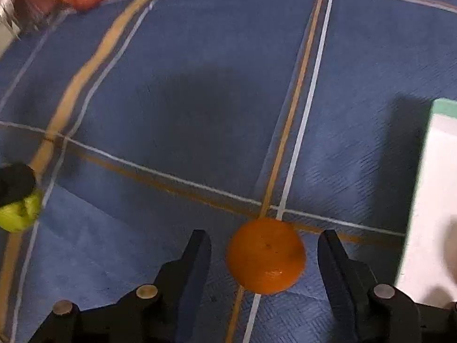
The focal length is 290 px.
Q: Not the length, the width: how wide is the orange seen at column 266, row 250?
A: 36mm.
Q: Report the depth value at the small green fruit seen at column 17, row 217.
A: 105mm.
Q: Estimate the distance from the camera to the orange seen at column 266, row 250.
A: 126mm.
